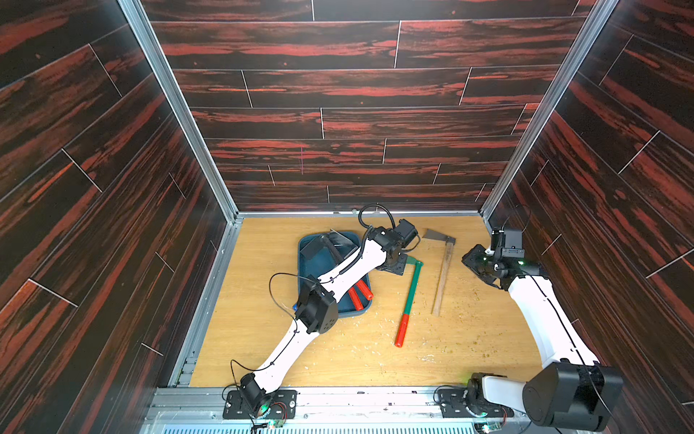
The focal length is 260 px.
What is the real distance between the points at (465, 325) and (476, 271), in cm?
26.7
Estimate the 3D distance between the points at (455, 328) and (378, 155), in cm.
67.6
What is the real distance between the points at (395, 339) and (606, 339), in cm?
54.7
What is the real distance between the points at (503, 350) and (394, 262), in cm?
46.4
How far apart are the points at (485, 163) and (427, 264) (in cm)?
46.2
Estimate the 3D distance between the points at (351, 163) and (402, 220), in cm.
39.8
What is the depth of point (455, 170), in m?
1.069
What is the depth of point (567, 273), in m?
0.797
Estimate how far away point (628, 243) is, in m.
0.623
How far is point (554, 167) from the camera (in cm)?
84.9
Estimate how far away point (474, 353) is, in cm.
84.4
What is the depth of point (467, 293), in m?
0.983
